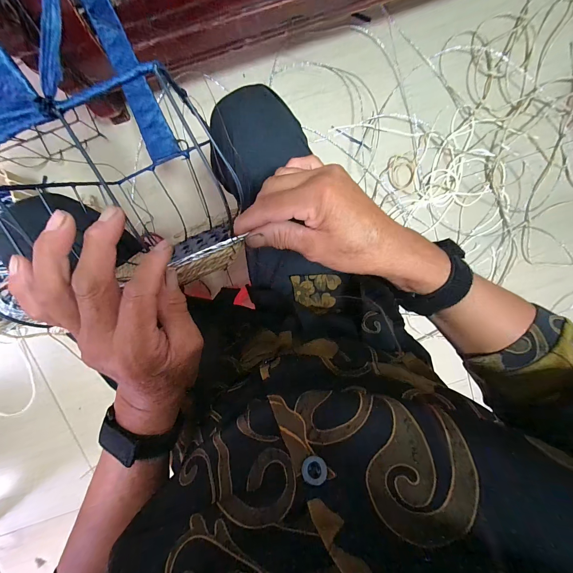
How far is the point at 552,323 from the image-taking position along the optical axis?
235 millimetres

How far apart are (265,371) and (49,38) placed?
247 mm

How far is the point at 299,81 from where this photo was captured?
71.5 cm

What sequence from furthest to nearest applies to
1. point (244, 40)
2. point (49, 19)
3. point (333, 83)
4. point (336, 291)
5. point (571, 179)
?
point (571, 179), point (333, 83), point (244, 40), point (336, 291), point (49, 19)

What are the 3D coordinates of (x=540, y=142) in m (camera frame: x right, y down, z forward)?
(0.722, -0.409, 0.802)

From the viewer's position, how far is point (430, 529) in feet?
0.431

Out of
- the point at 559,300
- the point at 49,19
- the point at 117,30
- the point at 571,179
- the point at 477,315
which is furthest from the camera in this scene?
the point at 559,300

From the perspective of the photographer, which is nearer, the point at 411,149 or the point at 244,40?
the point at 244,40

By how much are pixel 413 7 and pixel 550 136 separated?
515mm

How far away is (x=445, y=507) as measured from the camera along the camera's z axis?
129 millimetres

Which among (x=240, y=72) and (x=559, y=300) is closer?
(x=240, y=72)

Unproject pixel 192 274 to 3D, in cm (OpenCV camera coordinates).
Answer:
(-7.8, -1.0, 23.5)

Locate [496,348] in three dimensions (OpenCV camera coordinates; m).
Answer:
(0.177, 0.052, 0.237)

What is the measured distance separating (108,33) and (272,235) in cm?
49.9

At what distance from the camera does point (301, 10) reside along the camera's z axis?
550 mm

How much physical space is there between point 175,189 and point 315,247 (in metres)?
0.672

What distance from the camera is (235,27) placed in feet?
1.762

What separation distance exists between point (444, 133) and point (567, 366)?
77.3 cm

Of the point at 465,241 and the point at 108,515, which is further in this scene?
the point at 465,241

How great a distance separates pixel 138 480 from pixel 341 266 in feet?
0.784

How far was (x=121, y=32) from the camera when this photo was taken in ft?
1.467

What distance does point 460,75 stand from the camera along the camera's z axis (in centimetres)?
75.5

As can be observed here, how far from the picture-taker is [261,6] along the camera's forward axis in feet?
1.694
